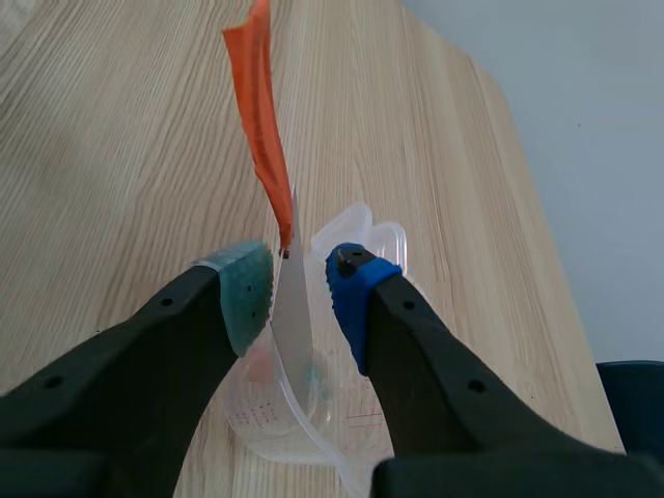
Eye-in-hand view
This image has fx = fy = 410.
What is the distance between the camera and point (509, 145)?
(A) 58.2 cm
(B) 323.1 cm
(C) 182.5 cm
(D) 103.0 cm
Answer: A
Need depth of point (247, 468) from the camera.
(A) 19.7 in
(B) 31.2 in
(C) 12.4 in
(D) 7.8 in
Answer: D
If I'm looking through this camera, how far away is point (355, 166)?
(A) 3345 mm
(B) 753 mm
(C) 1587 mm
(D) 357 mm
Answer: D
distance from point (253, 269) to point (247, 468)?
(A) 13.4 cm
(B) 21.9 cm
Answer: A
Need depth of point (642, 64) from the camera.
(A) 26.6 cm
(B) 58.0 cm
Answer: B
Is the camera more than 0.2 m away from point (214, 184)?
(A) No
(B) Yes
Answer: B
